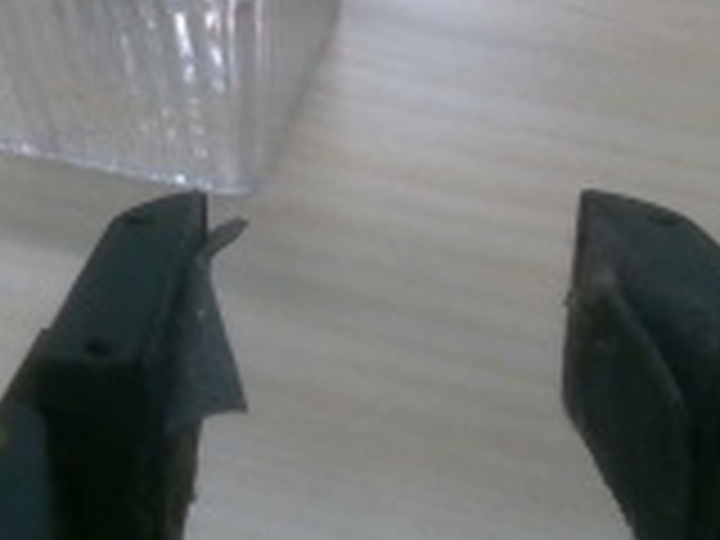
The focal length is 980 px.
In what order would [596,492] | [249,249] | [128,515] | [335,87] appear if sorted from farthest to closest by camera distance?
[335,87] > [249,249] > [596,492] > [128,515]

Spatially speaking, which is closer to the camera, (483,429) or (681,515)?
(681,515)

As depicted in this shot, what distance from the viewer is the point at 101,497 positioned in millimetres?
73

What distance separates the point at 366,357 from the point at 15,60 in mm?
94

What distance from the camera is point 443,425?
0.603 feet

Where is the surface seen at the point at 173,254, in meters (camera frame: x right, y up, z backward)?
(-0.017, 0.001, -0.088)

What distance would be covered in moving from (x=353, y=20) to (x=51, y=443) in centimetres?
19.3

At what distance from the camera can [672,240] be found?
88 mm

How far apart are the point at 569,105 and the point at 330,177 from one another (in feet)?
0.20

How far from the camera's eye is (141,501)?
7.3cm

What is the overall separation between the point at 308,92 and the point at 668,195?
3.35 inches

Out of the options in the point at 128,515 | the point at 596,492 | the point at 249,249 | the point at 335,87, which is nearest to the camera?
the point at 128,515

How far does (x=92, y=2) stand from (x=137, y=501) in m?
0.13

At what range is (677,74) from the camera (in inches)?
9.49

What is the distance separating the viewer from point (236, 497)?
0.571ft

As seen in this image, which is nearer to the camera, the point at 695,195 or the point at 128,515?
the point at 128,515

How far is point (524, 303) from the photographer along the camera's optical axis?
20.0cm

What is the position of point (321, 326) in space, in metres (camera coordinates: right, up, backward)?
(-0.008, -0.011, -0.195)

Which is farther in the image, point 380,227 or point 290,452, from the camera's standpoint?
point 380,227

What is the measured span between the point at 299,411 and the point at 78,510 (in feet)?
0.36

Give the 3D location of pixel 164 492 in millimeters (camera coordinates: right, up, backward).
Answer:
(-15, -17, -76)

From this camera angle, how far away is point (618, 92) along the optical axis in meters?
0.24

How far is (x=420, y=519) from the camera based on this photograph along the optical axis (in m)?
0.17
